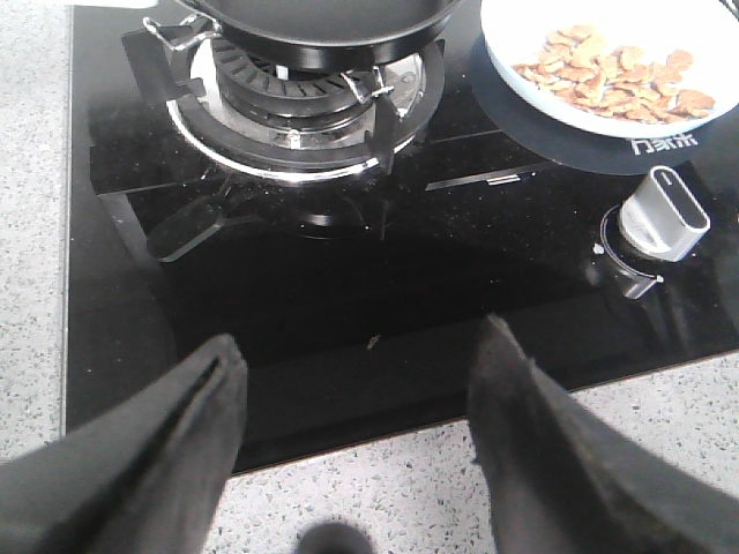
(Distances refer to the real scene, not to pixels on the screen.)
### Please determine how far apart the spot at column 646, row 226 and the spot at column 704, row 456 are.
0.118 m.

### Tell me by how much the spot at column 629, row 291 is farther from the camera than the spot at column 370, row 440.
0.048 m.

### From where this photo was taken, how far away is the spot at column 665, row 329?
0.298 m.

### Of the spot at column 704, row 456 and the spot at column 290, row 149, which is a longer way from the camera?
The spot at column 290, row 149.

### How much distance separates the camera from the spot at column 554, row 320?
0.298 m.

